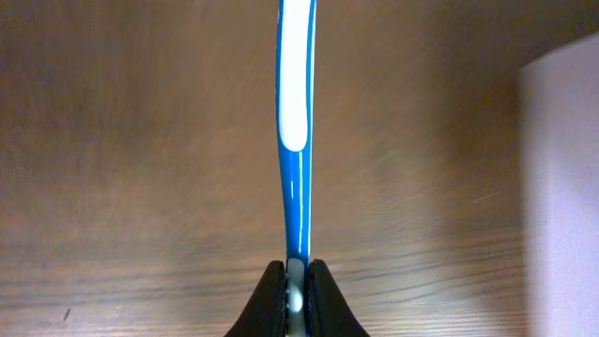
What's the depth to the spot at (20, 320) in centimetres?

16

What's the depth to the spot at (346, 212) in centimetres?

17

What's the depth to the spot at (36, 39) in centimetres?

16

